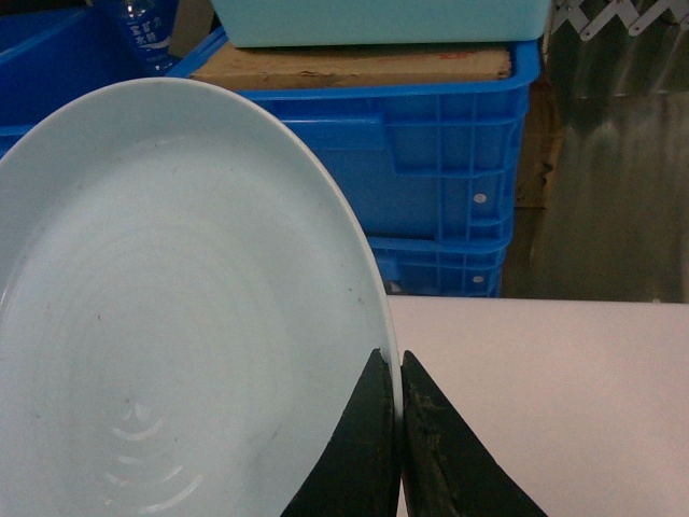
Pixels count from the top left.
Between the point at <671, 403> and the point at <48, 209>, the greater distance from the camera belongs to the point at <671, 403>.
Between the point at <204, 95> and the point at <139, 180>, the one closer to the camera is the point at <204, 95>.
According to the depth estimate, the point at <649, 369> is 365 mm from the camera.
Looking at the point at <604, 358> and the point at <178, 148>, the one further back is the point at <604, 358>.
